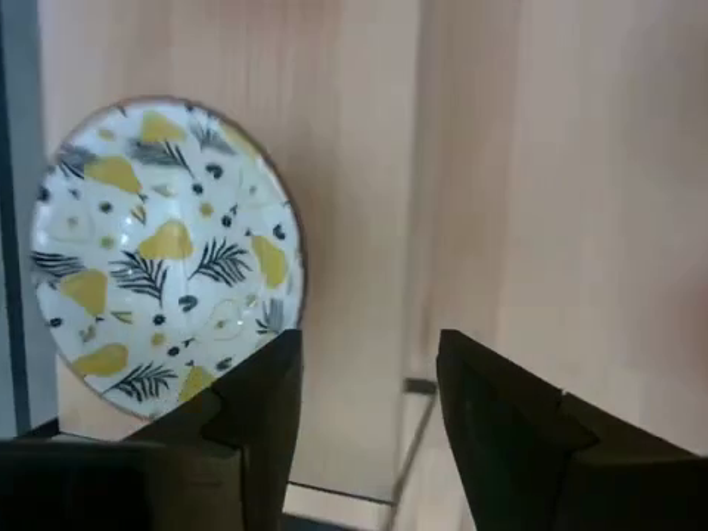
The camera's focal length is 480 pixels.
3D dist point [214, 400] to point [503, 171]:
11.7 inches.
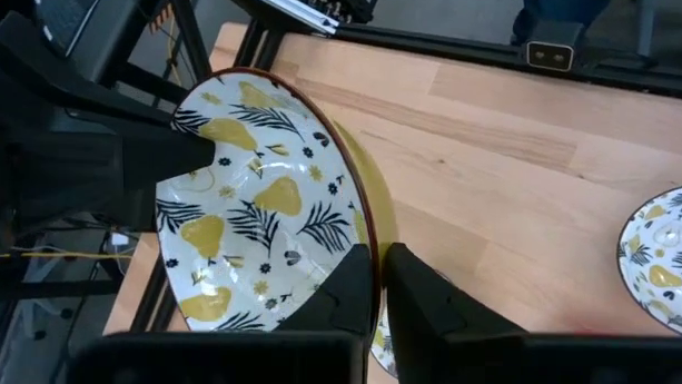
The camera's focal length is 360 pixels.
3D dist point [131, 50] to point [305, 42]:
21.3 inches.
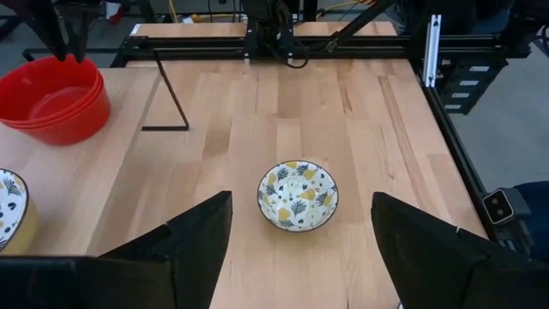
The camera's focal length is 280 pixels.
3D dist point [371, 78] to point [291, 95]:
8.1 inches.
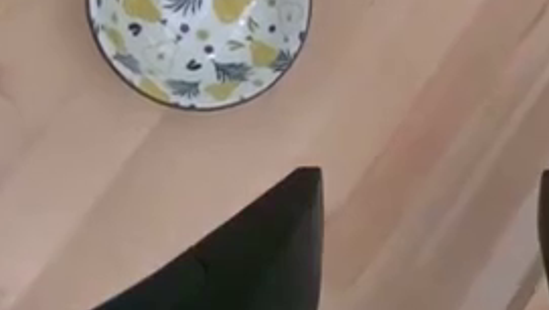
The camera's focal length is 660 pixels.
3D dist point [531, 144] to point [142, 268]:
12.4 inches.
